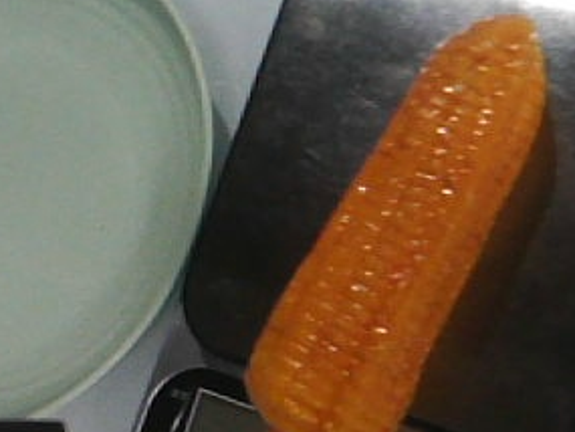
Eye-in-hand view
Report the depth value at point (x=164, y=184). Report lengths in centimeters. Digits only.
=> 35.3
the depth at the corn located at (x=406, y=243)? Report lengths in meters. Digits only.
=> 0.255
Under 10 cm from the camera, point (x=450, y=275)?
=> no
